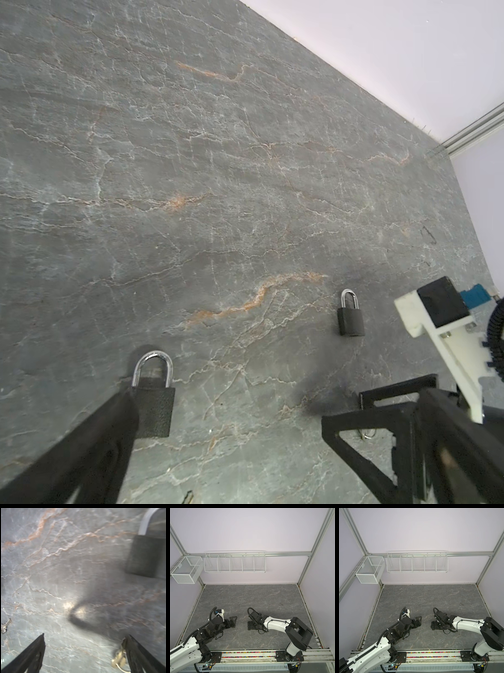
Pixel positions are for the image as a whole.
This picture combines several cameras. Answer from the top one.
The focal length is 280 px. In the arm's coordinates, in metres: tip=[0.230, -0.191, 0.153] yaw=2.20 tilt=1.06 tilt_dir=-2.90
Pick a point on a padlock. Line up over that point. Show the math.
Padlock: at (156, 405)
Where the gripper would land: (158, 408)
Offset right in the picture ≈ -0.002 m
Offset up in the picture ≈ 0.001 m
Picture right, in the arm's axes = (cos(yaw), sin(yaw)) = (cos(2.20), sin(2.20)) = (-0.589, 0.808)
Picture up, in the arm's axes = (-sin(yaw), cos(yaw)) = (-0.808, -0.589)
Move = offset right · picture right + offset up · picture up = -0.002 · (-0.589, 0.808) + 0.001 · (-0.808, -0.589) = (0.000, -0.002) m
New position = tip + move = (0.230, -0.191) + (0.000, -0.002) = (0.230, -0.193) m
Distance to move = √(0.000² + (-0.002)²) = 0.002 m
Lined up before moving (within 0.02 m)? 0.002 < 0.02, so yes
